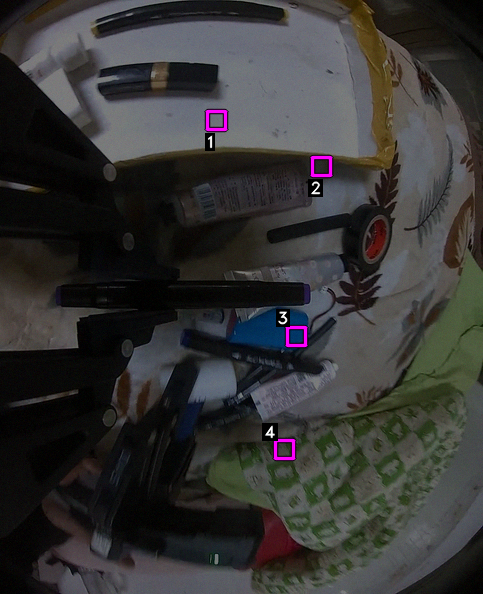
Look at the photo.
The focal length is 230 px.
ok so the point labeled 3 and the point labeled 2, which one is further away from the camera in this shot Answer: point labeled 3
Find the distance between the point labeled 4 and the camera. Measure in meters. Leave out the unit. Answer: 0.25
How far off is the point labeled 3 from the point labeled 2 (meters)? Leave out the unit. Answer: 0.14
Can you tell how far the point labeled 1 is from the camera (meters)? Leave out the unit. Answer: 0.12
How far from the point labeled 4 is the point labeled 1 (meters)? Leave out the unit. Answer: 0.35
